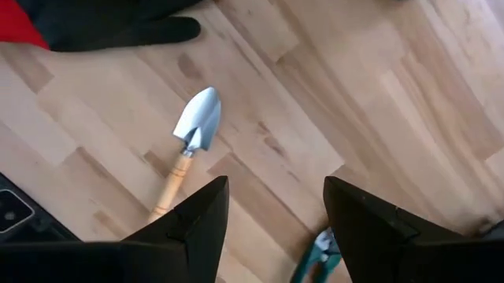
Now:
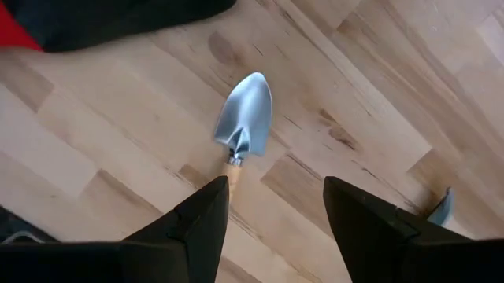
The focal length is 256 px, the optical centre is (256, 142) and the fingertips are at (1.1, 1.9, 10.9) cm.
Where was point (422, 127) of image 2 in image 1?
[337, 146]
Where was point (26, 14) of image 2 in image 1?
[42, 22]
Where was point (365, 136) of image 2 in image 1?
[292, 147]
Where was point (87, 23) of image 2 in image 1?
[88, 34]
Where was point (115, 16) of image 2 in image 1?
[109, 32]
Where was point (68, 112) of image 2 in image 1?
[61, 97]
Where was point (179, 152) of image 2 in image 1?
[145, 140]
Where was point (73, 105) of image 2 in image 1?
[66, 93]
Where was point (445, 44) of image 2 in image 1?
[356, 85]
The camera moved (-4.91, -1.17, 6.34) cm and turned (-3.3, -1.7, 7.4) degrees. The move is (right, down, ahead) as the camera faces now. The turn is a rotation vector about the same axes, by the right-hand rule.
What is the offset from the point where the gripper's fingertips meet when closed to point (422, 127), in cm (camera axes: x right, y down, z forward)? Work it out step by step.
Same point in image 1: (337, 146)
Lens distortion: small
With the camera's turn undone = (337, 146) rotated by (3.3, 1.7, -7.4) degrees = (344, 120)
Shift in x = 344 - 422 = -78 px
Pixels from centre = 344 - 256 = 88 px
Depth = (focal length · move right - pixels from centre · move ahead) / shift = (256 · (-4.91) - 88 · 6.34) / (-78) = (-1256.96 - 557.92) / (-78) = -1814.88 / (-78) = 23.3 cm
Right of the camera ≈ 15.3 cm
Down from the camera ≈ -1.4 cm
Offset = (right, down, depth) - fingertips = (15.3, -1.4, 23.3) - (1.1, 1.9, 10.9) = (14.2, -3.3, 12.4) cm
Would the fingertips close on that exact spot? no
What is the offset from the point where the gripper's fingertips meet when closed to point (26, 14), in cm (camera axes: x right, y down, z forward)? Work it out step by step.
Same point in image 1: (42, 22)
Lens distortion: small
With the camera's turn undone = (42, 22) rotated by (3.3, 1.7, -7.4) degrees = (35, 35)
Shift in y = 35 - 14 = 21 px
Pixels from centre = 35 - 142 = -107 px
Depth = (focal length · move down - pixels from centre · move ahead) / shift = (256 · (-1.17) - (-107) · 6.34) / 21 = (-299.52 - (-678.38)) / 21 = 378.86 / 21 = 18.0 cm
Right of the camera ≈ -16.4 cm
Down from the camera ≈ -9.1 cm
Offset = (right, down, depth) - fingertips = (-16.4, -9.1, 18.0) - (1.1, 1.9, 10.9) = (-17.5, -11.0, 7.1) cm
Would the fingertips close on that exact spot? no
